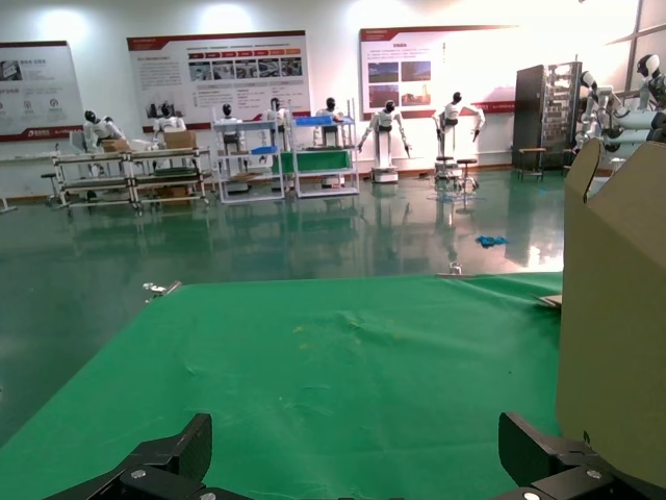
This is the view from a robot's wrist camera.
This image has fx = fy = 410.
How far is the cloth at (313, 365) from where the picture was taken? No need to be exact. Write "null" for anything that's not in the picture.
57 cm
